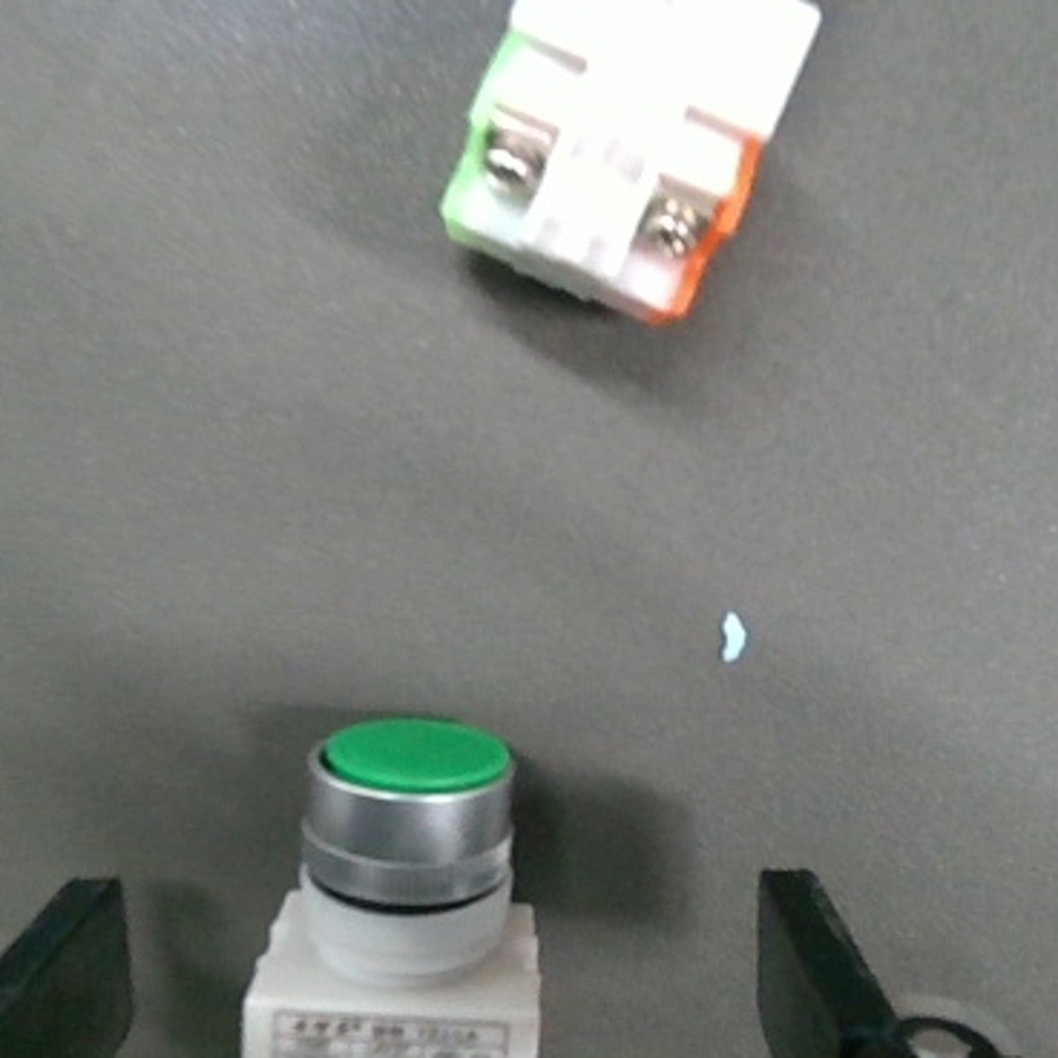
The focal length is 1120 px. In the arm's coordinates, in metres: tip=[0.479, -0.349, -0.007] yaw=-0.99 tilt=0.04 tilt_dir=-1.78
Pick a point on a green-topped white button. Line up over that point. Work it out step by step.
Green-topped white button: at (409, 944)
Where the gripper would land: (447, 950)
Offset right in the picture ≈ -0.003 m
Offset up in the picture ≈ 0.014 m
Picture right, in the arm's axes = (cos(yaw), sin(yaw)) = (cos(-0.99), sin(-0.99)) = (0.549, -0.836)
Picture up, in the arm's axes = (-sin(yaw), cos(yaw)) = (0.836, 0.549)
Move = offset right * picture right + offset up * picture up = -0.003 * (0.549, -0.836) + 0.014 * (0.836, 0.549) = (0.010, 0.010) m
New position = tip + move = (0.479, -0.349) + (0.010, 0.010) = (0.489, -0.339) m
Distance to move = sqrt(0.010^2 + 0.010^2) = 0.014 m
Lined up already (within 0.02 m)? 0.014 < 0.02, so yes
